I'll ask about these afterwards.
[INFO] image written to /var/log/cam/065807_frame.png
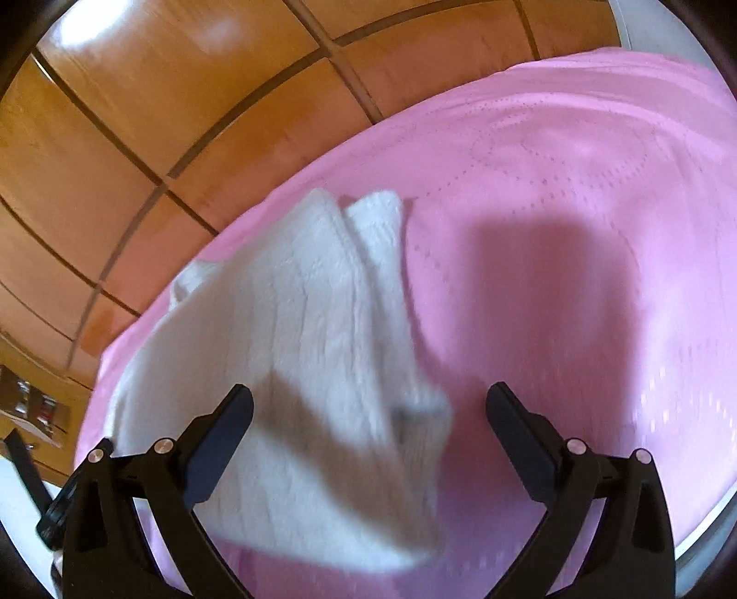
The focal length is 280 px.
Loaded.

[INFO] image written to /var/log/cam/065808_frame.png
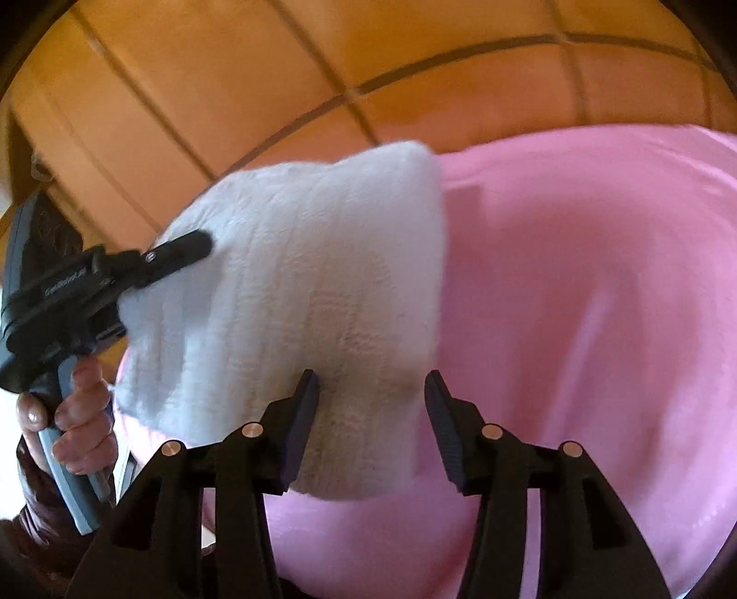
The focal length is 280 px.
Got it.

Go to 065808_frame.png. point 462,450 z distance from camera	7.3 centimeters.
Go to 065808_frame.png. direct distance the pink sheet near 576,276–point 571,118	35.0 centimeters.
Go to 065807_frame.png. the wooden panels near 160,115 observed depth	29.7 centimeters.
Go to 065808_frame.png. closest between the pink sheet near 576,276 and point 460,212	The pink sheet near 576,276.
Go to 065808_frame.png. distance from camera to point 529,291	19.7 centimeters.
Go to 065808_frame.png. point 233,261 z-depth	16.9 centimeters.
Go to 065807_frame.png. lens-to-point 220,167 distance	41.8 centimeters.
